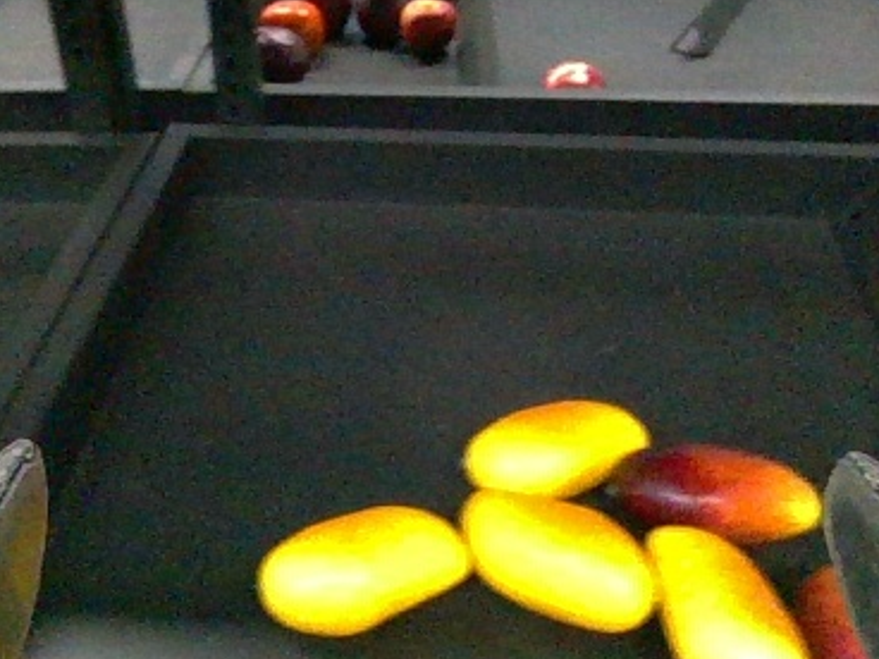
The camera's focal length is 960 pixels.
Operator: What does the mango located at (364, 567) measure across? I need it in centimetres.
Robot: 6.5
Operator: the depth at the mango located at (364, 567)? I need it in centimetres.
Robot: 53.4
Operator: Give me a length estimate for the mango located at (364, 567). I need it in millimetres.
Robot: 121
